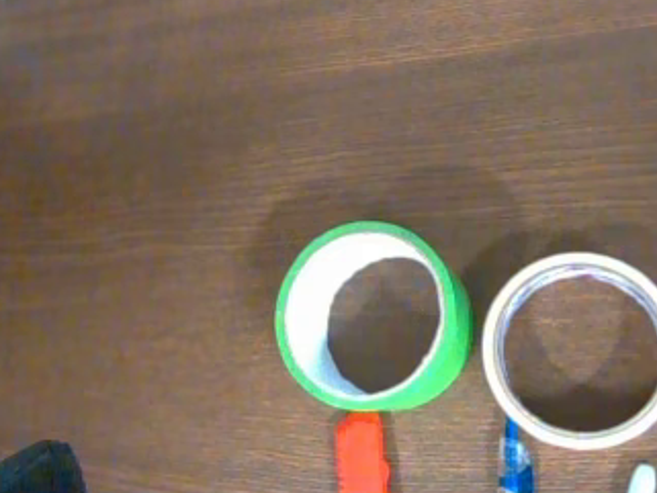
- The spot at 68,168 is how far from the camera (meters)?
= 0.486
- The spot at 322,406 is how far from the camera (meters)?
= 0.369
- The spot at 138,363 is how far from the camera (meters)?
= 0.423
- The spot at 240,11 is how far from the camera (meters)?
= 0.462
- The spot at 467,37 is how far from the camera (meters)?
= 0.389
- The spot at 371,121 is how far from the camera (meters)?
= 0.401
